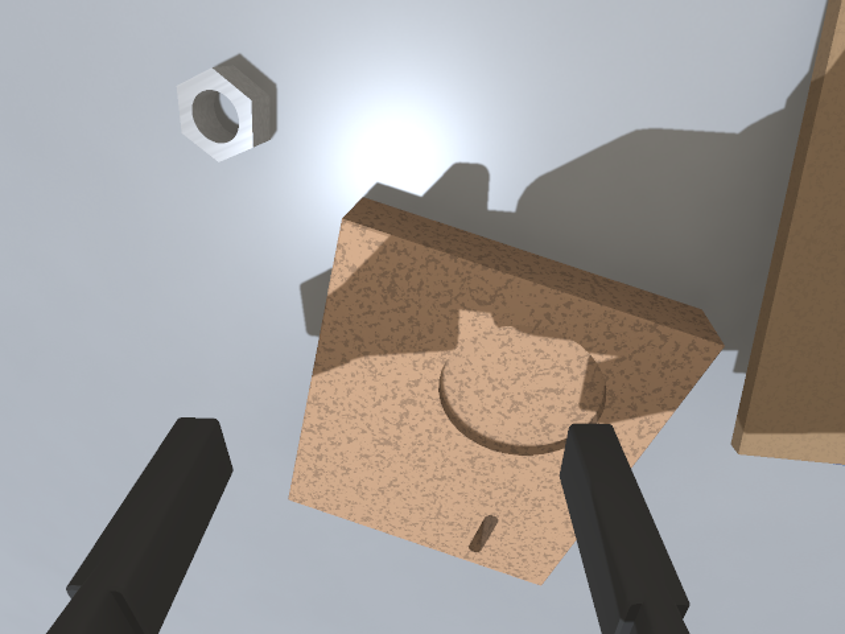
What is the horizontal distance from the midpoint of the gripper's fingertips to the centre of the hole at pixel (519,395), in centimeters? 3.0
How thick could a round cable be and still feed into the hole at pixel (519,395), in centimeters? 4.6
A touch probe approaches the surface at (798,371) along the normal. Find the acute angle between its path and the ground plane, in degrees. 77
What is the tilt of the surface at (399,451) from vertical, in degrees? 90
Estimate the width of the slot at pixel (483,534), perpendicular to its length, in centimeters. 0.5
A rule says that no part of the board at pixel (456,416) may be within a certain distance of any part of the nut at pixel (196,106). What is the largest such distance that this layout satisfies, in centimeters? 2.9
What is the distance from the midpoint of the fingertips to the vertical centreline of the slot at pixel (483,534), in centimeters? 6.6
